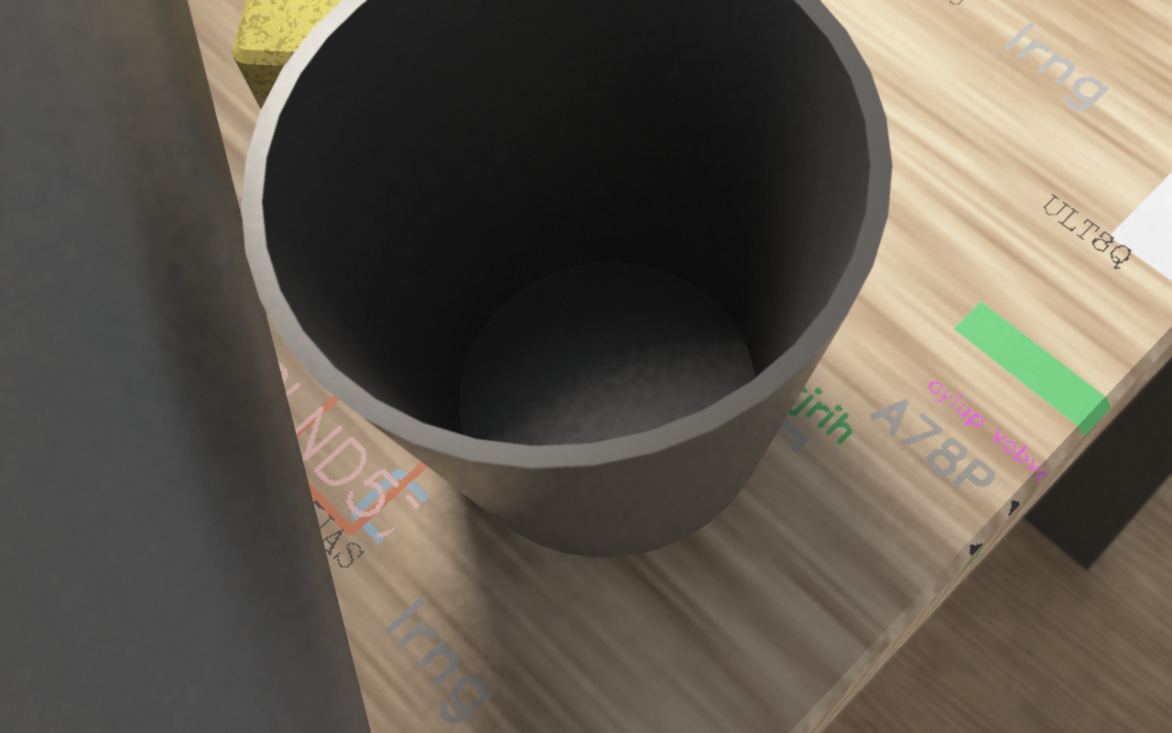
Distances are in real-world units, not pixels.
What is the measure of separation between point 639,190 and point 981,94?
8.5 cm

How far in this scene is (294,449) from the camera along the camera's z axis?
265mm

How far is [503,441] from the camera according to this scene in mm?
264

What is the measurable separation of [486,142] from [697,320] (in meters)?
0.06

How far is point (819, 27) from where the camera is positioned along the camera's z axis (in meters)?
0.20

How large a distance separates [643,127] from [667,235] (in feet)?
0.09

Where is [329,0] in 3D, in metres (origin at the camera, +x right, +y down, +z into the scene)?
(-0.052, -0.074, 0.275)

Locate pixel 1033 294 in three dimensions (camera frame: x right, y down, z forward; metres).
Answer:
(0.089, -0.014, 0.271)

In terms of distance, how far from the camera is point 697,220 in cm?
25.8

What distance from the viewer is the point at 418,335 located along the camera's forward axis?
250 mm

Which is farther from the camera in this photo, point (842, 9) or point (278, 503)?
point (842, 9)

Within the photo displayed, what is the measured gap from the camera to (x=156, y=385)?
180 millimetres

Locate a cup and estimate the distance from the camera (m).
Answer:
(570, 241), 0.272 m

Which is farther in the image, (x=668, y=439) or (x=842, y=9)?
(x=842, y=9)

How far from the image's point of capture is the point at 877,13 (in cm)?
30.2

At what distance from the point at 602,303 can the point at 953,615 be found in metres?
0.86

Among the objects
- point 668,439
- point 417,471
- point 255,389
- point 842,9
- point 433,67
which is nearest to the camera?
point 668,439

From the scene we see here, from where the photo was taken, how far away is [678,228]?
0.862 ft
